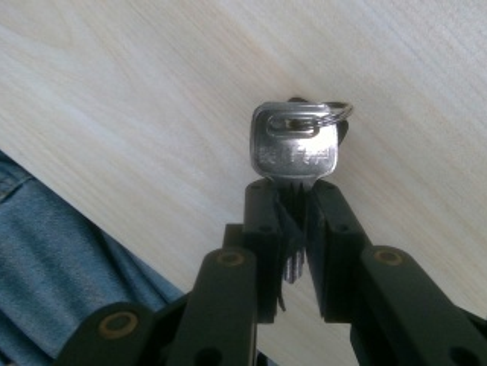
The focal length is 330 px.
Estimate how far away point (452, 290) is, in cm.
14.4
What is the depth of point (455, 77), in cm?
11.3
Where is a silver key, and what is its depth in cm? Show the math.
Location: (292, 142)
Endpoints: (251, 146), (337, 146)
Size in the image = 337 − 251 = 86 px
Real size ≈ 1.9 cm
Depth = focal length × real size / size in the image = 330 × 1.9 / 86 = 7.3 cm
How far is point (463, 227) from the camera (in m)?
0.133
